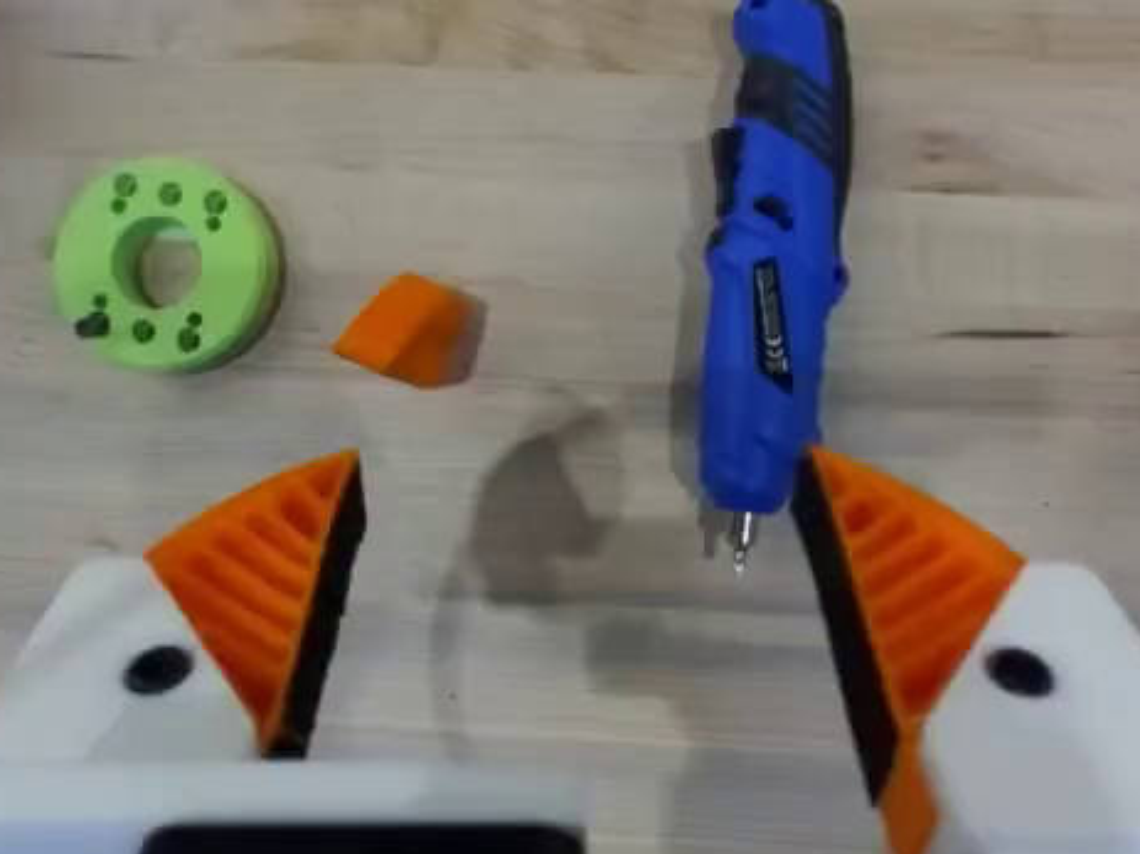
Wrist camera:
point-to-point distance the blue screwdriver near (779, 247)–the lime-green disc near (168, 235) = 10.0 inches
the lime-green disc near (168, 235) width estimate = 3.7 inches
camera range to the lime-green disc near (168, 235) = 15.2 inches
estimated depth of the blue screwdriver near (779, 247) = 13.3 inches
